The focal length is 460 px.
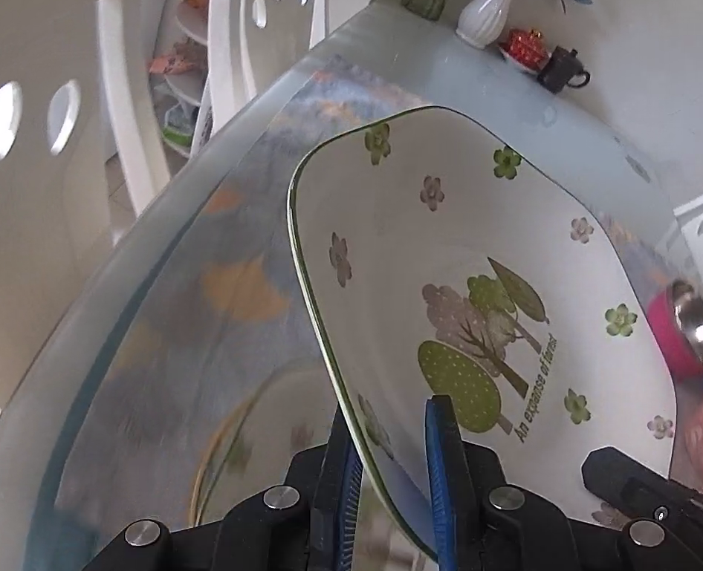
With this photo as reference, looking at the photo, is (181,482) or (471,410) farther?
(181,482)

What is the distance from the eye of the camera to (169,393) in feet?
0.766

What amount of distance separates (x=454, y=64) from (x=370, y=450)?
0.780 metres

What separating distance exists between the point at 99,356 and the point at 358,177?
18.1 centimetres

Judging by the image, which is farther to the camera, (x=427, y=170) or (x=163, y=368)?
(x=163, y=368)

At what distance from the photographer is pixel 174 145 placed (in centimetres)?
111.2

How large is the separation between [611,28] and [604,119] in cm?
25.1

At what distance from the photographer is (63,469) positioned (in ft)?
0.611

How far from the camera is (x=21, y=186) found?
0.266 metres

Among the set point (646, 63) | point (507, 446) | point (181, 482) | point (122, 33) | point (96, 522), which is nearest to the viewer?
point (507, 446)

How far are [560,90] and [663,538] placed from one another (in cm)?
112.7

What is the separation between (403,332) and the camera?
0.151 m

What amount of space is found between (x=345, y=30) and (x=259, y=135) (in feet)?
1.184

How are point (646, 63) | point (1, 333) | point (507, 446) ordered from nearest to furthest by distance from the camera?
point (507, 446)
point (1, 333)
point (646, 63)

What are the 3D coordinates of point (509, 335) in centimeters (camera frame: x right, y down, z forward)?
(6.4, 2.0, 17.8)

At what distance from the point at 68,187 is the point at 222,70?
0.256 meters

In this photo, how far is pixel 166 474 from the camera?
8.16 inches

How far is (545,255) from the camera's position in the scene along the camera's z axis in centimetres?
20.8

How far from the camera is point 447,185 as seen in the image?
0.186 m

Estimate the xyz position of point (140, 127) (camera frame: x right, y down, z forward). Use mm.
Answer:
(-198, -145, 374)

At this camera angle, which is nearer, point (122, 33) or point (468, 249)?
point (468, 249)

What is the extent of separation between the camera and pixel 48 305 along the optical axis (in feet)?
1.062

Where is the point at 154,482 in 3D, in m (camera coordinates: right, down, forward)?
(-0.103, 0.099, 0.202)
